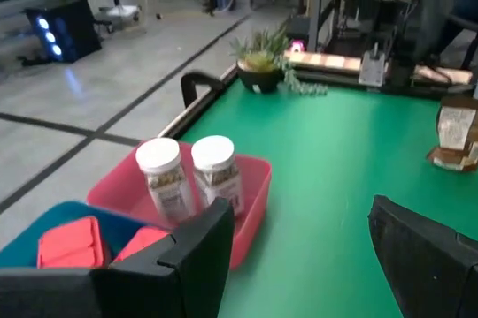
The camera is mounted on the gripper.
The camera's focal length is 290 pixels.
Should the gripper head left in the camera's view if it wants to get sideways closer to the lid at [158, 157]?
yes
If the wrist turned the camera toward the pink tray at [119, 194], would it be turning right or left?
left
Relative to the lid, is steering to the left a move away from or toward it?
toward
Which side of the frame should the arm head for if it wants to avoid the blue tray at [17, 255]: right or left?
right
